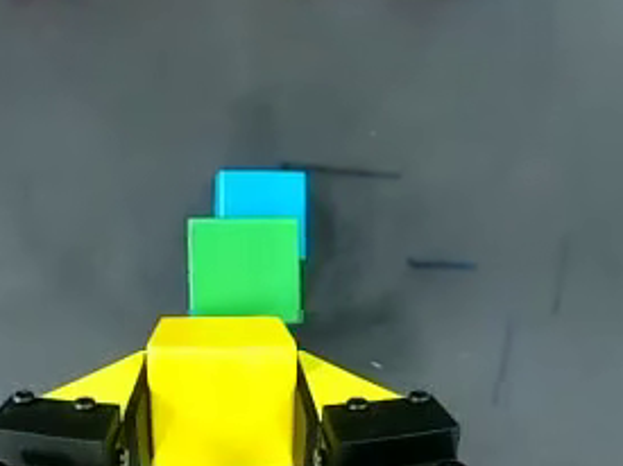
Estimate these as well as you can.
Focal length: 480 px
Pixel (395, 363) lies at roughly eight inches from the camera.
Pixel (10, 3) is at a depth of six inches.
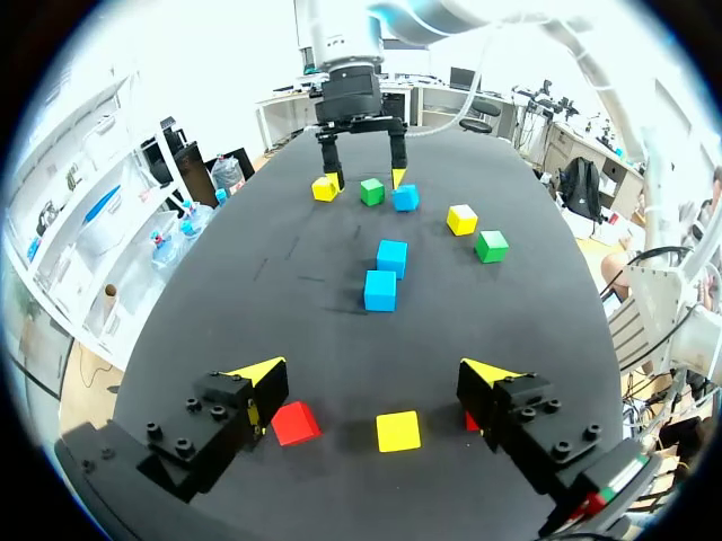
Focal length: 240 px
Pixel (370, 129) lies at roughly eleven inches from the camera.
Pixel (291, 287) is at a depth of eleven inches.
